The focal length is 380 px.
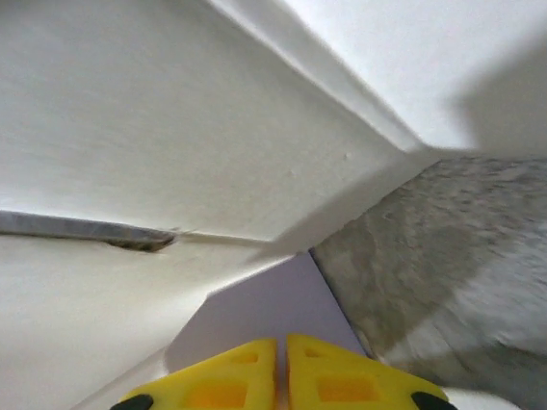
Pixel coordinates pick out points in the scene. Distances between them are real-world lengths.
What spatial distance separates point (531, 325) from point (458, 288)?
0.056ft

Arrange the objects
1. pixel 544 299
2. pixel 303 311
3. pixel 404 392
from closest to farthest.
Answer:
pixel 404 392 → pixel 544 299 → pixel 303 311

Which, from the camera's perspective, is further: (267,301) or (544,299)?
(267,301)

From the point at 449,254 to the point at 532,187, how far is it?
2.4 centimetres

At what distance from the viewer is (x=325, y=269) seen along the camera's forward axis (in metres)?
0.113

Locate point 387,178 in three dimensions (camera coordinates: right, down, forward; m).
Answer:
(0.029, -0.007, 0.094)

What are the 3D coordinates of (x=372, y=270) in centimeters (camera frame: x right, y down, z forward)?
(2.8, 1.9, 10.5)

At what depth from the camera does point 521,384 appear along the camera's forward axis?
0.282ft

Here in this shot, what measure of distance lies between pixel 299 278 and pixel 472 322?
0.153 feet

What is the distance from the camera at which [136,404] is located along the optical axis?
6.1 centimetres

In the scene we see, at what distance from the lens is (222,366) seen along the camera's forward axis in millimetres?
74

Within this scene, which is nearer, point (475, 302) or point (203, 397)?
point (203, 397)

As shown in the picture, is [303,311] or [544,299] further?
[303,311]

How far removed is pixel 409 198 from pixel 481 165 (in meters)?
0.019

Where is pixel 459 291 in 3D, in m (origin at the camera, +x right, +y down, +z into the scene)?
(0.047, 0.022, 0.093)

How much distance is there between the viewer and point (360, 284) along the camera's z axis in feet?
0.351

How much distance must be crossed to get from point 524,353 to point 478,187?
4.1 centimetres

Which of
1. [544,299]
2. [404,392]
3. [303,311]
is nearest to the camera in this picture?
[404,392]

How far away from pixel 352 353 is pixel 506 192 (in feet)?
0.174

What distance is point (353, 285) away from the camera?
0.108 metres

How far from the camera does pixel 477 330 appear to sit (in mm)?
91

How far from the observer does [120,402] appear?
0.063 m

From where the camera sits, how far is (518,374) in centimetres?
8.6
